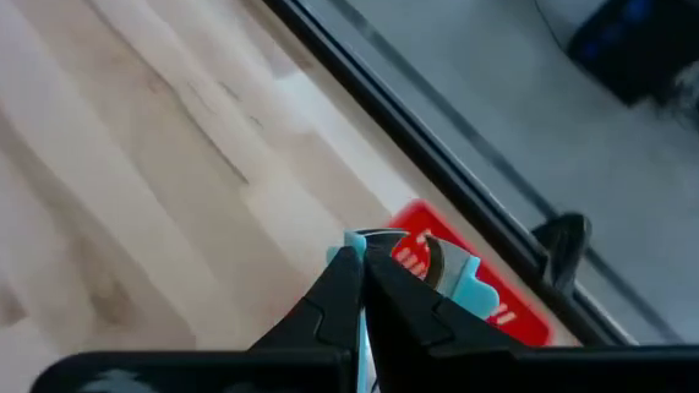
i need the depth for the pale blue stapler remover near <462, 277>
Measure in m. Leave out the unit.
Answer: 0.165
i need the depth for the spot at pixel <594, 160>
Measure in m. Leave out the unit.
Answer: 2.020
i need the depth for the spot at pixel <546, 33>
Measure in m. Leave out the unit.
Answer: 2.455
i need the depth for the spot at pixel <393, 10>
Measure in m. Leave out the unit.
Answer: 2.077
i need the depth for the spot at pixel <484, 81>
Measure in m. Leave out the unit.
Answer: 2.037
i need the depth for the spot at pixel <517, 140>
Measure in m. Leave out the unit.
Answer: 1.919
